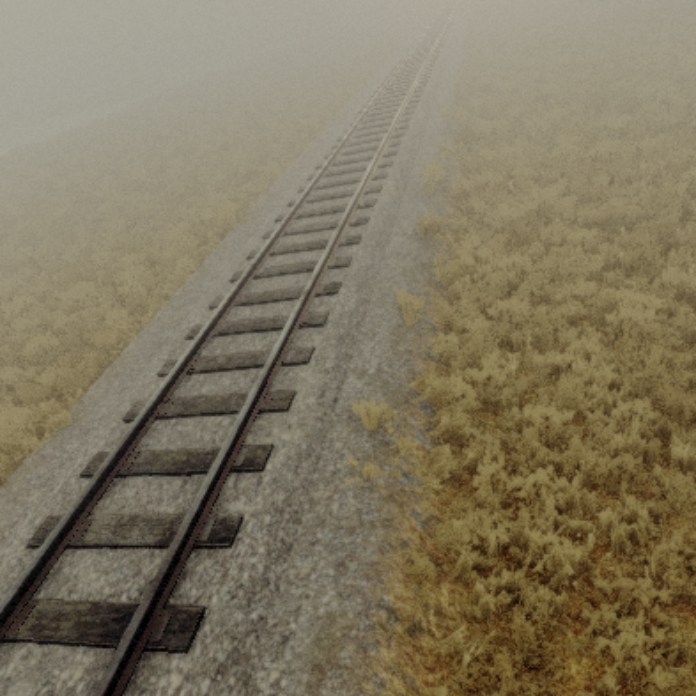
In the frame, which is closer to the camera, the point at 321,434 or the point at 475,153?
the point at 321,434

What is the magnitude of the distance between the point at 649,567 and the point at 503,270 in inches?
247

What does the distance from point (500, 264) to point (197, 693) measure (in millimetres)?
8077

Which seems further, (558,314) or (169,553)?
(558,314)

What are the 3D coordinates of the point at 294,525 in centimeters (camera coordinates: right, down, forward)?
(-56, 187, 585)

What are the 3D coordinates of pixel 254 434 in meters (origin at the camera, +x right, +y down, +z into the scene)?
(-1.18, 1.11, 7.11)

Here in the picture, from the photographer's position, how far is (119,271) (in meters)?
14.2

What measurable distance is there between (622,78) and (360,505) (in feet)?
67.8

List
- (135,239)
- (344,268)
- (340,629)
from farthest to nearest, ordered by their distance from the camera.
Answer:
(135,239), (344,268), (340,629)

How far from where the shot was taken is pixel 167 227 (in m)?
17.5

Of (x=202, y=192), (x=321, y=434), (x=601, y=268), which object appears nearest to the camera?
(x=321, y=434)

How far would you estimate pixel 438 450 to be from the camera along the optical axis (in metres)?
6.65

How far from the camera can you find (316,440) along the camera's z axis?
6.91 metres

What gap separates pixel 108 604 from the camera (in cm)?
527

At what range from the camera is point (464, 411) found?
719cm

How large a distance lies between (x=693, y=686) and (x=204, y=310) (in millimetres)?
9084

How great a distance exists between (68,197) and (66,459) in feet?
60.8

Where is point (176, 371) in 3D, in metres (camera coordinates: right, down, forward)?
(-2.55, 0.36, 8.50)

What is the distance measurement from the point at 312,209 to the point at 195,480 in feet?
29.9

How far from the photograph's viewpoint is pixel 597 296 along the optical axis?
8298 mm

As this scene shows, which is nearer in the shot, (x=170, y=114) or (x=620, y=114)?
(x=620, y=114)
